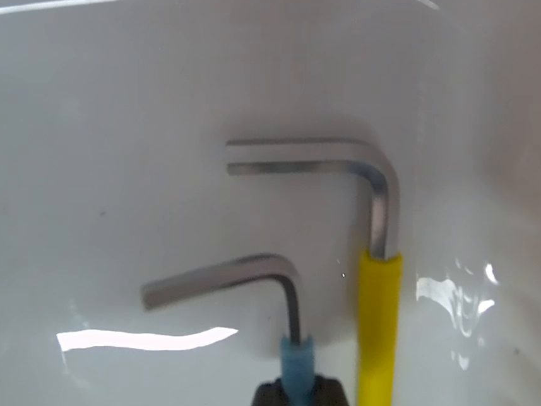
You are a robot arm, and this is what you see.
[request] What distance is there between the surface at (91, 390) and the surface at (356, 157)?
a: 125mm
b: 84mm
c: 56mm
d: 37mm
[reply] b
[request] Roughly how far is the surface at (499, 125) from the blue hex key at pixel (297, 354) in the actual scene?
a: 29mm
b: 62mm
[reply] b
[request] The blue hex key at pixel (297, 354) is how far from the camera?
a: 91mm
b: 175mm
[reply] a
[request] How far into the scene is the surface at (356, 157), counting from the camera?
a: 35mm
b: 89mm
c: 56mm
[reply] b
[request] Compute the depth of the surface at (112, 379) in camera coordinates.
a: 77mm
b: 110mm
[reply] b
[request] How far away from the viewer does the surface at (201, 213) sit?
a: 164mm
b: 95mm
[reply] b
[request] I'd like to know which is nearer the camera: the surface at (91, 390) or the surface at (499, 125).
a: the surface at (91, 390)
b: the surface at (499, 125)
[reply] b
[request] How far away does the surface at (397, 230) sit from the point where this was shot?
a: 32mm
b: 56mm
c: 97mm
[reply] c
